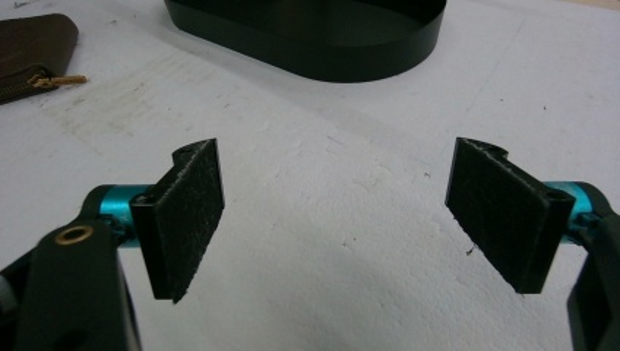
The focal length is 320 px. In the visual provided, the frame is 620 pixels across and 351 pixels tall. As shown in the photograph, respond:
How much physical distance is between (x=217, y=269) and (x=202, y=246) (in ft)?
0.222

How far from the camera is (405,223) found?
161 mm

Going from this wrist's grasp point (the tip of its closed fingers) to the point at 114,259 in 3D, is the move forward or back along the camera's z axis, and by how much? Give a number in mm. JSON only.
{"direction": "back", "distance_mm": 54}

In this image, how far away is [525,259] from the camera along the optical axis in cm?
7.5

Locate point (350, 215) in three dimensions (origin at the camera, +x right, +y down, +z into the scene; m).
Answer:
(0.021, 0.021, 0.166)

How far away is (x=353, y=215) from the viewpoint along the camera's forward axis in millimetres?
166

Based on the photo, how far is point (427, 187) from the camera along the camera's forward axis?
173 mm

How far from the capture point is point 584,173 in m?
0.171

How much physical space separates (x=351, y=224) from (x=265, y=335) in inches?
2.57

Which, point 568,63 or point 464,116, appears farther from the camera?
point 568,63

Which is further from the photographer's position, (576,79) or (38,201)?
(576,79)

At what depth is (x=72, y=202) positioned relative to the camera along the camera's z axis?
188 mm

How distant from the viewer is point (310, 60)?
23.4 centimetres

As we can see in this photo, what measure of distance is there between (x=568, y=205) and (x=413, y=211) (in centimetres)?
9.7

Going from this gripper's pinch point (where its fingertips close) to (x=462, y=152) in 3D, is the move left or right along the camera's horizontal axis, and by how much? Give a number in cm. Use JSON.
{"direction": "right", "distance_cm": 4.0}

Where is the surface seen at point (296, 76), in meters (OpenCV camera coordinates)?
(-0.011, -0.077, 0.250)

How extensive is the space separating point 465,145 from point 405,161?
0.287 ft

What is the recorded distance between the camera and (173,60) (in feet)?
0.928

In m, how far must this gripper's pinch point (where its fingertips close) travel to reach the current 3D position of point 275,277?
0.060

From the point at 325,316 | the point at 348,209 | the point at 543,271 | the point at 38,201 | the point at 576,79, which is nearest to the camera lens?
the point at 543,271

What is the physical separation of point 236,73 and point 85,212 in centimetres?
20.5

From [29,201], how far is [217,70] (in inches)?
6.17

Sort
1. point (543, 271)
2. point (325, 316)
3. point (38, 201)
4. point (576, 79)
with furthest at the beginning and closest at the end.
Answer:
point (576, 79)
point (38, 201)
point (325, 316)
point (543, 271)

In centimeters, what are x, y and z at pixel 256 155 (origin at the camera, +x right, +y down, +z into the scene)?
(-3.3, -1.2, 19.9)

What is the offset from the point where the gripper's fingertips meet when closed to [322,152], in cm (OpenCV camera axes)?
(-0.1, -2.0, 8.4)

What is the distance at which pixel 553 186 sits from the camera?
7.9 centimetres

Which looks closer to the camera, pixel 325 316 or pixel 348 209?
pixel 325 316
